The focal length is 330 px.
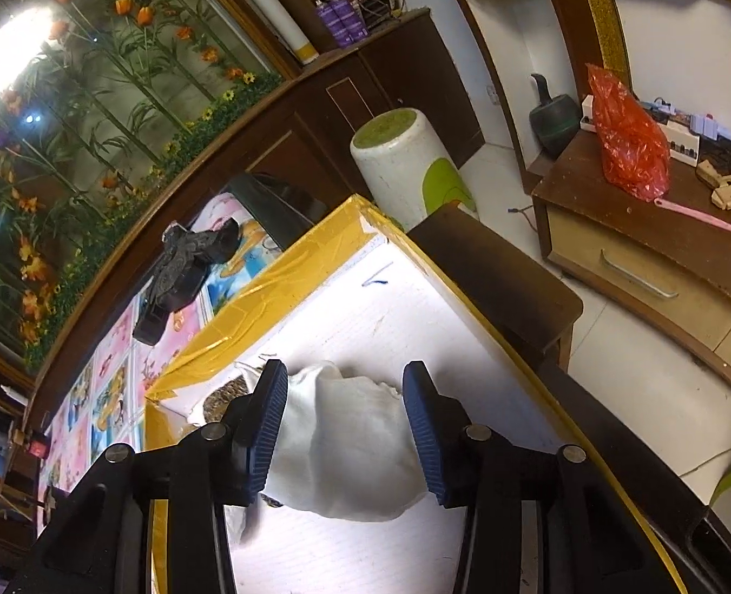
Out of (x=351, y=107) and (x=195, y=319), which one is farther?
(x=351, y=107)

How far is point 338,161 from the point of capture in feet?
4.192

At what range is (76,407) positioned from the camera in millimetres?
414

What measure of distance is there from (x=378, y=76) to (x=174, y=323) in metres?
1.098

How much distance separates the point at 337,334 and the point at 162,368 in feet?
0.806

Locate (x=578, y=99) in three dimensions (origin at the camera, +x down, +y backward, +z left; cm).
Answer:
(-62.8, -77.5, -70.5)

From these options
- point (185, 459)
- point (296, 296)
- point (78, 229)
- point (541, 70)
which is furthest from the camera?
point (78, 229)

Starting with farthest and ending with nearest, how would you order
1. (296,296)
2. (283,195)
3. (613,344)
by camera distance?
(613,344)
(283,195)
(296,296)

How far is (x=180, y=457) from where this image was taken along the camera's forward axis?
0.210 feet

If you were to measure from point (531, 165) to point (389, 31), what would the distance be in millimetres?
715

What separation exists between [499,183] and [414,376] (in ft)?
4.482

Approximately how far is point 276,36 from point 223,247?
46.48 inches

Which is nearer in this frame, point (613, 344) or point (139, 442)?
point (139, 442)

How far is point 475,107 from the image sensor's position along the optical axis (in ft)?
4.233

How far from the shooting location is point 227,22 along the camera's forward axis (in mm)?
832

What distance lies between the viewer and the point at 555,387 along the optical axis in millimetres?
135

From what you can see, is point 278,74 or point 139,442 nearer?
point 139,442

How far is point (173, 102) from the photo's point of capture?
0.917 meters

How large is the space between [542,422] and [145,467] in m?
0.136

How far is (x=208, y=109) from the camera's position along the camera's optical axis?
99.3 centimetres

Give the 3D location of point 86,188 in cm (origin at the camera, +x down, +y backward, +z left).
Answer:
(-40.0, -86.0, 102.3)

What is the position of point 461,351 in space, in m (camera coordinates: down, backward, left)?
(0.026, -0.152, -0.046)

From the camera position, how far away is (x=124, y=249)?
96.5cm
